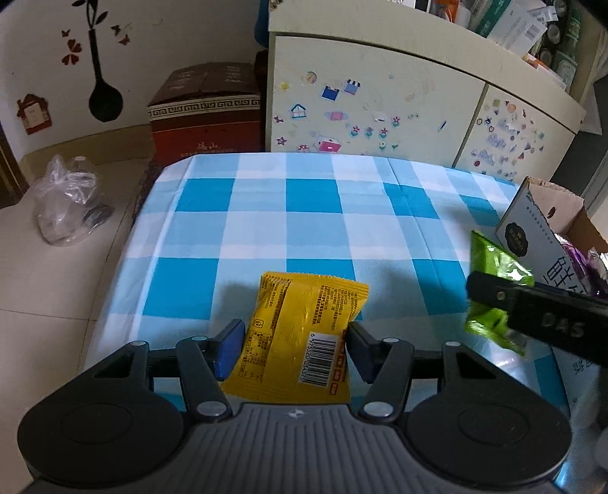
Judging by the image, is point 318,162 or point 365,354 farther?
point 318,162

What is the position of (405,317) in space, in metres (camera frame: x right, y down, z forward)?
(0.082, 0.043, 0.198)

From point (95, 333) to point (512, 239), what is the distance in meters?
0.410

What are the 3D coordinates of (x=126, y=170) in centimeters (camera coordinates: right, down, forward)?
(-52.7, -28.1, 73.7)

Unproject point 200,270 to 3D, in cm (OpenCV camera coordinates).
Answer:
(-7.5, 0.8, 21.4)

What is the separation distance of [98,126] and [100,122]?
0.019 metres

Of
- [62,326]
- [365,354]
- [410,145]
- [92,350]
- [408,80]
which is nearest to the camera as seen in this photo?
[365,354]

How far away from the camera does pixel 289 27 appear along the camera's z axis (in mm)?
207

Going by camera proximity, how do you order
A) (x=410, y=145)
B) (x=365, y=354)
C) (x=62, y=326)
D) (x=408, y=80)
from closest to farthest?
(x=365, y=354) < (x=408, y=80) < (x=410, y=145) < (x=62, y=326)

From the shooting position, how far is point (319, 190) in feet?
0.924

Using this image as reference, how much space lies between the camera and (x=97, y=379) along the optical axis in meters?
0.062

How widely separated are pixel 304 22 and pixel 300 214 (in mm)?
197

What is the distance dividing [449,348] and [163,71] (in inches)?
33.26

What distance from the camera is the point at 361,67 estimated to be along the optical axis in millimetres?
244

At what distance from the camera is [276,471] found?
0.138 ft

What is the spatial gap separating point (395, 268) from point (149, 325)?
0.198 m

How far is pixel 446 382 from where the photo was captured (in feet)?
0.222

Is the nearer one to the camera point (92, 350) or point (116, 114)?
point (92, 350)

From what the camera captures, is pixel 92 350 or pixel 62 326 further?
pixel 62 326

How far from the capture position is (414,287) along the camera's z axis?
21.6cm

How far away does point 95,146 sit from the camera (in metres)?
0.708

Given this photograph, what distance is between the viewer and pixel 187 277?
208 millimetres

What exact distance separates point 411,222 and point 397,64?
17.7cm
